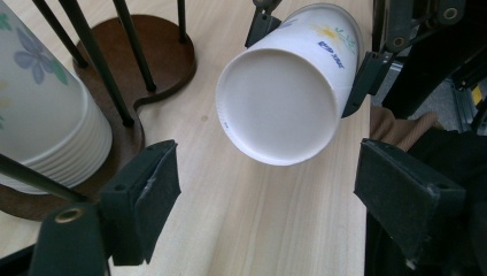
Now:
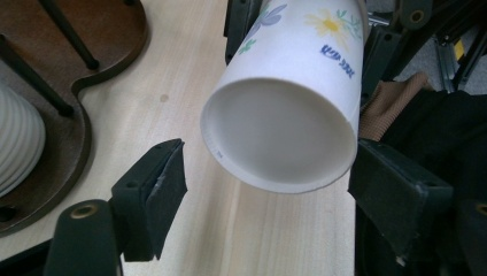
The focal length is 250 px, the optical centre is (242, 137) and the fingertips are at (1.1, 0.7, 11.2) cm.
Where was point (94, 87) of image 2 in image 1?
[149, 106]
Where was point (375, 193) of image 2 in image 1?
[383, 195]
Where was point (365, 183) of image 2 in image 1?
[373, 184]
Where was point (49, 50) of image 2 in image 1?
[119, 74]
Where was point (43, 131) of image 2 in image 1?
[110, 136]
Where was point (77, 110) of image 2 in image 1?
[136, 122]
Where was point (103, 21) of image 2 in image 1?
[162, 54]
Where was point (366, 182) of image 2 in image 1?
[374, 183]
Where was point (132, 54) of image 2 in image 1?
[181, 82]
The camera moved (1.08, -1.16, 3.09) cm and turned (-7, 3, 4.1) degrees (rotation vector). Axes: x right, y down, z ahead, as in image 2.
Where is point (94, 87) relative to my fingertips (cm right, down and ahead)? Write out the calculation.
Match in image 1: (149, 106)
Lens distortion: small
With the camera's turn undone = (149, 106) rotated by (7, -3, -4.1) degrees = (128, 81)
Parallax in x = 128 − 94 = 34 px
Pixels from centre = 128 − 242 = -114 px
Depth = (focal length × move right − pixels from centre × move ahead) / parallax = (250 × 1.08 − (-114) × 3.09) / 34 = (270 − (-352.26)) / 34 = 622.26 / 34 = 18.3 cm
Right of the camera = (x − centre x) × depth / focal length = (94 − 242) × 18.3 / 250 = -10.8 cm
Down from the camera = (y − centre y) × depth / focal length = (87 − 137) × 18.3 / 250 = -3.7 cm
Offset = (right, down, depth) − fingertips = (-10.8, -3.7, 18.3) − (1.1, 0.7, 11.2) = (-11.9, -4.4, 7.1) cm
Between the fingers? no
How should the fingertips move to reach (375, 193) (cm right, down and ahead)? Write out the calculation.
Match in image 1: (383, 195)
Lens distortion: small
With the camera's turn undone = (383, 195) rotated by (7, -3, -4.1) degrees = (366, 153)
Parallax in y = 153 − 193 = -40 px
Pixels from centre = 153 − 137 = 16 px
Depth = (focal length × move down − pixels from centre × move ahead) / parallax = (250 × (-1.16) − 16 × 3.09) / (-40) = (-290 − 49.44) / (-40) = -339.44 / (-40) = 8.5 cm
Right of the camera = (x − centre x) × depth / focal length = (375 − 242) × 8.5 / 250 = 4.5 cm
Down from the camera = (y − centre y) × depth / focal length = (193 − 137) × 8.5 / 250 = 1.9 cm
Offset = (right, down, depth) − fingertips = (4.5, 1.9, 8.5) − (1.1, 0.7, 11.2) = (3.4, 1.2, -2.7) cm
Between the fingers? maybe
